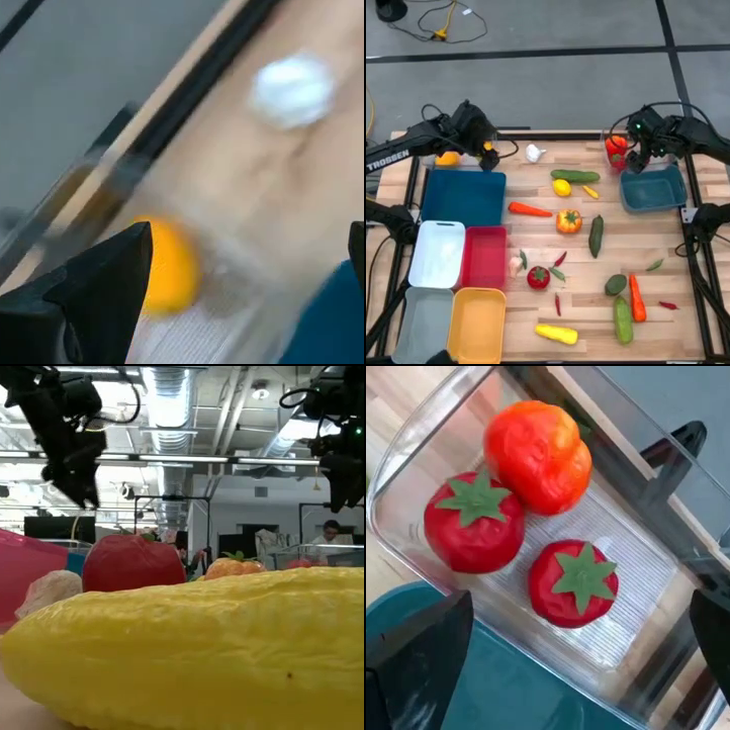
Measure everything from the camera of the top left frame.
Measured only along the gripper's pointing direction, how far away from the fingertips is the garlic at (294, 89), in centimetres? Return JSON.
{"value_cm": 16.8}
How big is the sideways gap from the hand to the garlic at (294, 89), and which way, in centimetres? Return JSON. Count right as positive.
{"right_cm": 4.5}
